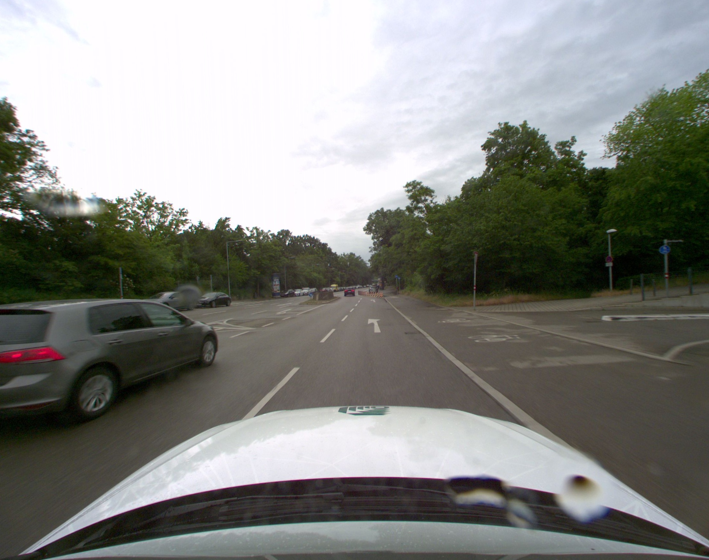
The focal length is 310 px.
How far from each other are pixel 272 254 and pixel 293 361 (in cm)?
4690

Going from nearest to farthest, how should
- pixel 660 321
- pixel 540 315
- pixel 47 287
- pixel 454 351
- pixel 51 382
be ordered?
pixel 51 382
pixel 454 351
pixel 660 321
pixel 540 315
pixel 47 287

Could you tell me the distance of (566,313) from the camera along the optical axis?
13.2m

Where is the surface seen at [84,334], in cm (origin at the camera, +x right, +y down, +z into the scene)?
(-330, 66, 384)

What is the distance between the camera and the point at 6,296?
743 inches

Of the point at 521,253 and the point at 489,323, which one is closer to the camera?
the point at 489,323

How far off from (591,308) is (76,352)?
60.7ft

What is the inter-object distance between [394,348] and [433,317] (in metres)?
7.40

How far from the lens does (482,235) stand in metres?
20.3

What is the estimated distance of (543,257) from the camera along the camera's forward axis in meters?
21.6

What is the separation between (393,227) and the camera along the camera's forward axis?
6247 cm

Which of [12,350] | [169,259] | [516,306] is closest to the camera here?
[12,350]

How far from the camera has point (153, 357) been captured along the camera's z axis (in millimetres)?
4808

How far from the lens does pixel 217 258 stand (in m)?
41.8

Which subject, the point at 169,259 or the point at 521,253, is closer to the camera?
the point at 521,253

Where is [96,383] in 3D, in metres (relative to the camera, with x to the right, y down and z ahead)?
(-3.09, 1.23, 3.76)

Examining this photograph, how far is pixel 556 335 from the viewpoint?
8012 mm

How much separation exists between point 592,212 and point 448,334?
86.1 feet

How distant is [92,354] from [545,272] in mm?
27013

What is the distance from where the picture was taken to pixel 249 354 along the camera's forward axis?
25.1ft

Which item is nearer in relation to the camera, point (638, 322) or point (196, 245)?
point (638, 322)

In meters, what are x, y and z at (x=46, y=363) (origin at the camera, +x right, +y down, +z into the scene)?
(-3.18, 0.85, 3.25)

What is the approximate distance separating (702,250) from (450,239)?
17425mm
